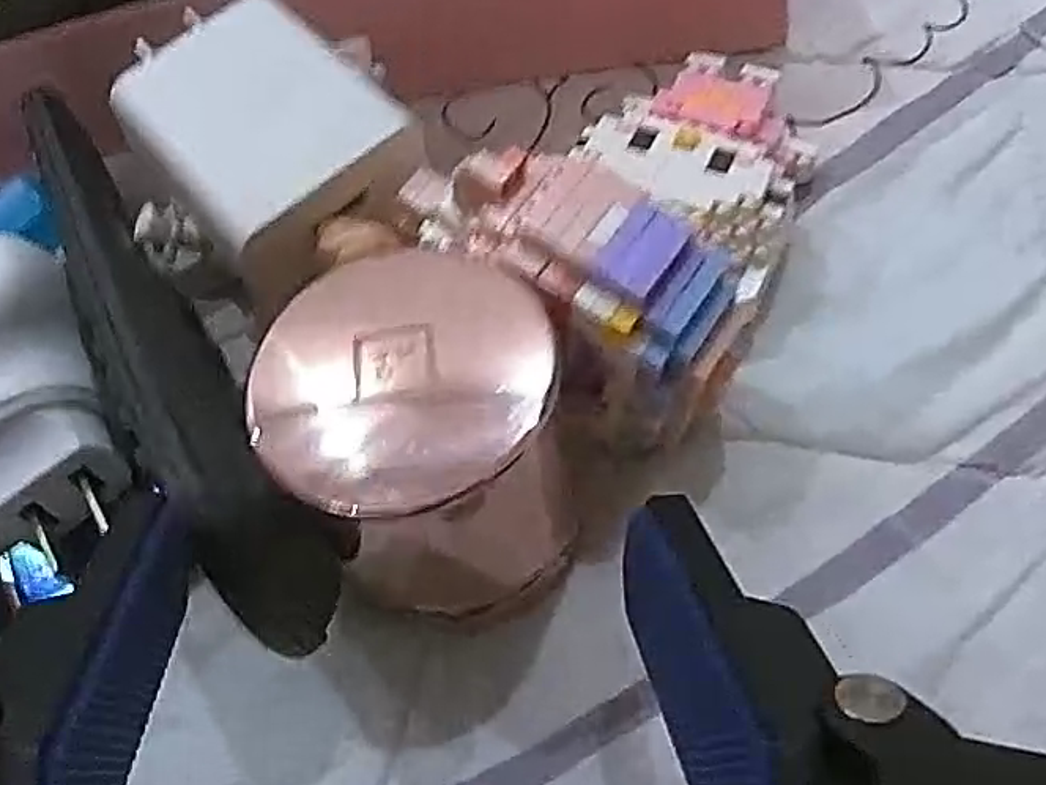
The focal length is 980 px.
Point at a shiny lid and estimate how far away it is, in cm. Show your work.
Pixel: (405, 377)
Edge pixels: (248, 384), (556, 384)
Apparent span = 556 − 248 = 308 px
Physical span ≈ 4.4 cm
Depth = focal length × physical span / apparent span = 980 × 4.4 / 308 = 14.0 cm
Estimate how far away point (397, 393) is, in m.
0.13
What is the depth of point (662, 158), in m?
0.17
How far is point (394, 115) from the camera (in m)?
0.17
